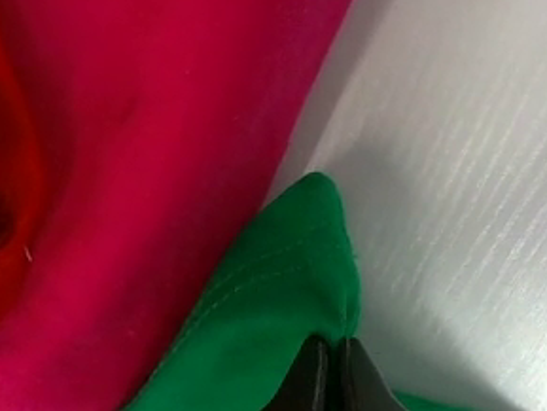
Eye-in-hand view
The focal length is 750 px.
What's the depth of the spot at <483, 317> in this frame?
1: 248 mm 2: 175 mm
2
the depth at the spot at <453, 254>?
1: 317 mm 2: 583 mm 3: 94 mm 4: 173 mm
4
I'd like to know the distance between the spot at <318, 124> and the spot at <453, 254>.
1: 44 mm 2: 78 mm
1
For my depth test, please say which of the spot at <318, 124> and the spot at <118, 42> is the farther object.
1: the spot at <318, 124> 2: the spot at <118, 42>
1
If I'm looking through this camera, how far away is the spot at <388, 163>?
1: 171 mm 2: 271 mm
1
